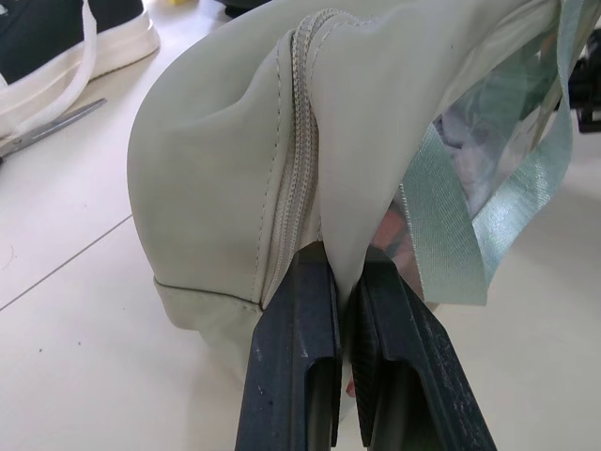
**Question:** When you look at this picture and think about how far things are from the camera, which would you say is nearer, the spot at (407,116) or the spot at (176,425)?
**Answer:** the spot at (407,116)

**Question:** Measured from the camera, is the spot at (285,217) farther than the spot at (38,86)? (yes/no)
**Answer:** no

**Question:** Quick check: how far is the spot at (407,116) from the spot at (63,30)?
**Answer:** 385 mm

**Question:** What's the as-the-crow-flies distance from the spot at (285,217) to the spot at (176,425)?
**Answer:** 121 mm

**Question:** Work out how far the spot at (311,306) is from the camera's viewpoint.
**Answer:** 67 mm

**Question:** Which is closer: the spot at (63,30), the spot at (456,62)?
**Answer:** the spot at (456,62)

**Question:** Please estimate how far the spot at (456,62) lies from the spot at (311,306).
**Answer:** 58 mm

